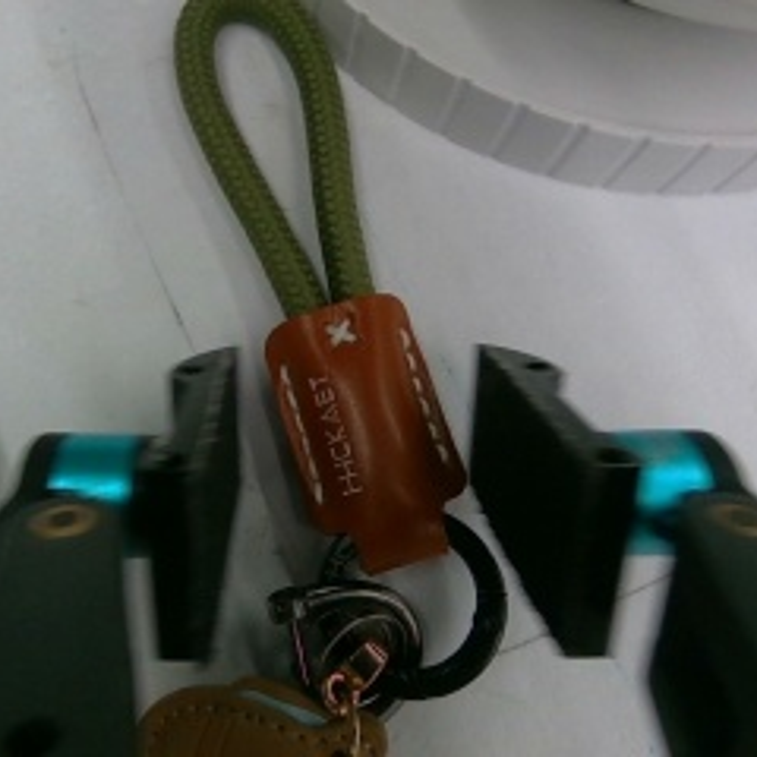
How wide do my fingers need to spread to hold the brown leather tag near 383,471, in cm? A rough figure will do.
Approximately 2 cm
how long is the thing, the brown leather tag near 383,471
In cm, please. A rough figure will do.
Approximately 4 cm
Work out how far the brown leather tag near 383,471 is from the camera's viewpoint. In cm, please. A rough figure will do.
Approximately 10 cm
